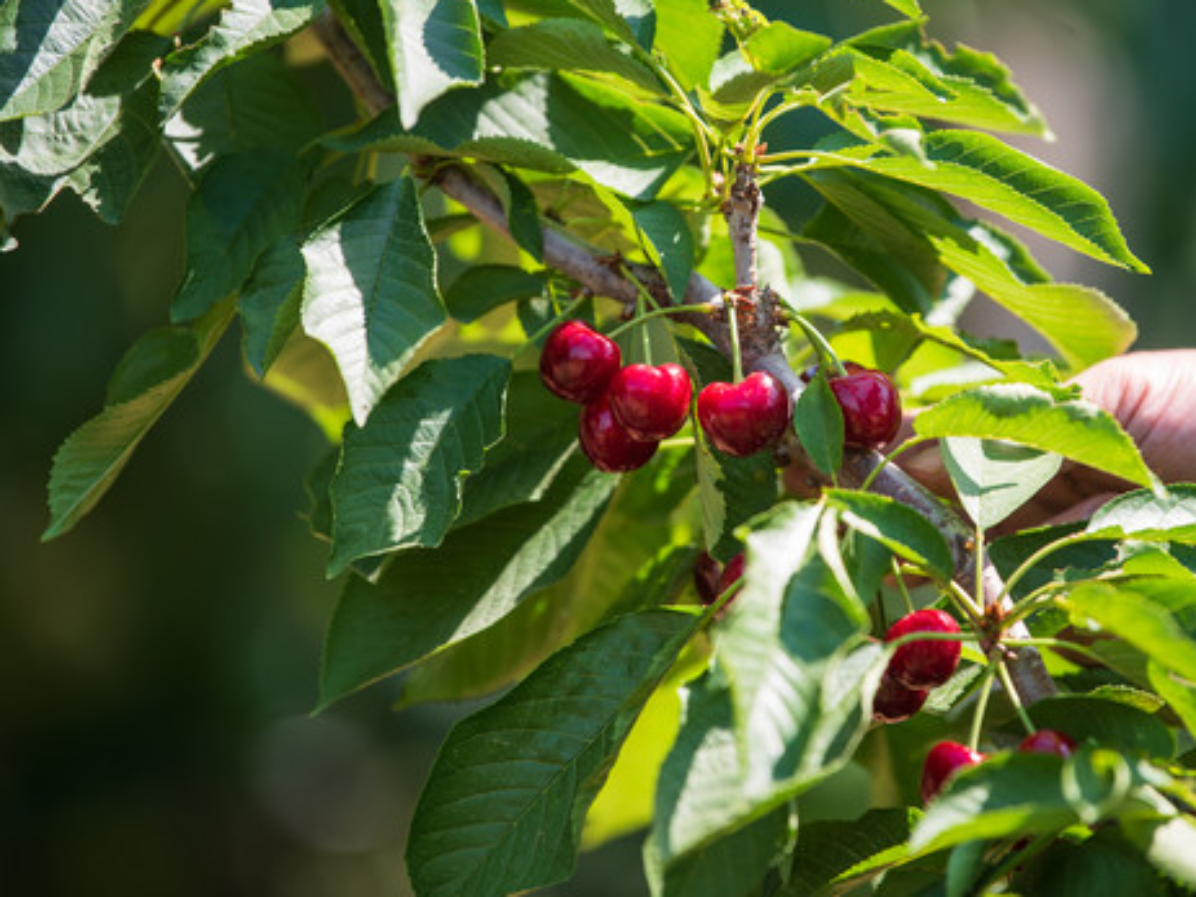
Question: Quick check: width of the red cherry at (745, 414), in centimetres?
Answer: 2.2 cm

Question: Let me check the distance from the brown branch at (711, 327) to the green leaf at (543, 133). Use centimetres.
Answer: 6.7 cm

